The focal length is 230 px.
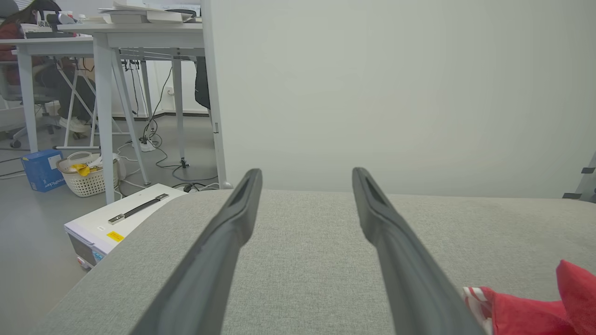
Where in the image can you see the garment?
[526, 311]

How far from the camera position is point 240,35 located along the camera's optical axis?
21.66 inches

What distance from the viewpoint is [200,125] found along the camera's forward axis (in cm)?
259.6

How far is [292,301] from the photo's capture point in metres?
0.26

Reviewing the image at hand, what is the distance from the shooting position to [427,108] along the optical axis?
1.920 ft

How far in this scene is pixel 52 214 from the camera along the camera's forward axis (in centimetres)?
93.2

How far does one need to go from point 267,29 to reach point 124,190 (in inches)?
45.07

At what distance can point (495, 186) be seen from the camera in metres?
0.66

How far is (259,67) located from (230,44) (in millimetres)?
88

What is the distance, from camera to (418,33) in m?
0.53

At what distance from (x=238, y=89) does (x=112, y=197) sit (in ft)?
2.69

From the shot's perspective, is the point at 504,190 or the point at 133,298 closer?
the point at 133,298

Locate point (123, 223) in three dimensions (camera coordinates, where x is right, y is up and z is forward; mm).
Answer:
(-519, -191, 667)

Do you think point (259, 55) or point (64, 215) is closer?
point (259, 55)

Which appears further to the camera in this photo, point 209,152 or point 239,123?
point 209,152

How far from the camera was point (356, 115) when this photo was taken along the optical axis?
601 millimetres

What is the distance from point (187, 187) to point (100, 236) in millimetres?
511

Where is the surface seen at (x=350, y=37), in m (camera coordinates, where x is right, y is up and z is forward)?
(0.128, 0.293, 0.541)
